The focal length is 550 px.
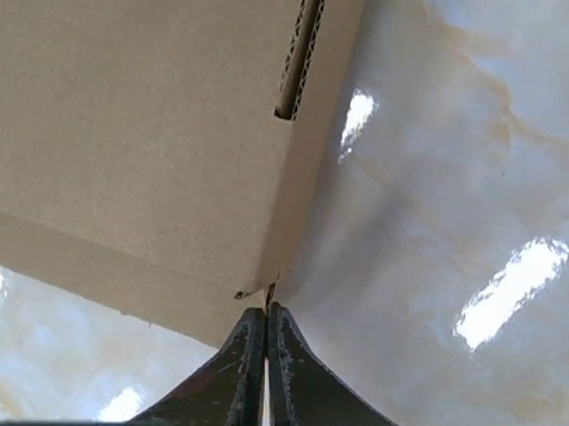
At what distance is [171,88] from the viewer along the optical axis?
123mm

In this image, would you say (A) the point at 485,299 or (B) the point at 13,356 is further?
(B) the point at 13,356

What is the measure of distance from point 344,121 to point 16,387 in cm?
15.5

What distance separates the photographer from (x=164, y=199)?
0.128 metres

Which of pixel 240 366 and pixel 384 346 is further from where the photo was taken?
pixel 384 346

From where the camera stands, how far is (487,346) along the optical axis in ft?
0.521

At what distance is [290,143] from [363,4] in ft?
0.171

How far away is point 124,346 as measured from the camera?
187mm

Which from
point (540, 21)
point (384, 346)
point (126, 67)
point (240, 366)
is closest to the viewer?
point (240, 366)

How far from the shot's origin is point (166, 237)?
0.130 m

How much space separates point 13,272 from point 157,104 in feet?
0.349

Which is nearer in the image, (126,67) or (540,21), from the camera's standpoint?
(126,67)

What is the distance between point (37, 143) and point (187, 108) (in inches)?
1.60

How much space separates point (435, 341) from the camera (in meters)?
0.162

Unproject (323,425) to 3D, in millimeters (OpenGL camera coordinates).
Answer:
(5, -29, -74)

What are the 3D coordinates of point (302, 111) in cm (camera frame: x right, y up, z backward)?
(0.4, 2.3, -12.8)

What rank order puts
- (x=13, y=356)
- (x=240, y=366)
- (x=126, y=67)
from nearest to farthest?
(x=240, y=366) → (x=126, y=67) → (x=13, y=356)

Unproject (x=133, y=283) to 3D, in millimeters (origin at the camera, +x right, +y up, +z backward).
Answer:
(-43, -20, -156)

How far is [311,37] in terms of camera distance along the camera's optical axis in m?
0.122

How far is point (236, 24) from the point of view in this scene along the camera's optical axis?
118mm

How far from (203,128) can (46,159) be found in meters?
0.042

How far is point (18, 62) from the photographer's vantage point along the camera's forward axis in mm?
132

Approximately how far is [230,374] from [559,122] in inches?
4.36
